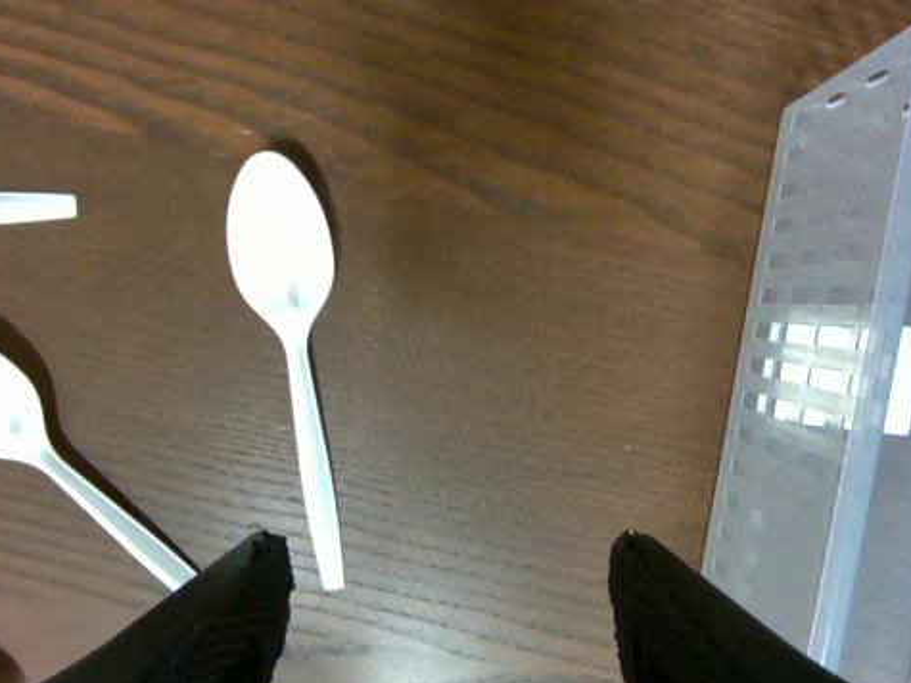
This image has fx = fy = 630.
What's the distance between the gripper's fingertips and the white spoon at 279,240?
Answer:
0.165 metres
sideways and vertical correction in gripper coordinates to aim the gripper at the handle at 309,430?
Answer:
0.052 metres to the left, 0.064 metres down
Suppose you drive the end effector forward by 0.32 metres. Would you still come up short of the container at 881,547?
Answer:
No
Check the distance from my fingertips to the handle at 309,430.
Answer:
0.157 metres
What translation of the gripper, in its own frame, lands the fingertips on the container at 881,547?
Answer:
0.188 metres to the right, 0.122 metres down, 0.130 metres forward
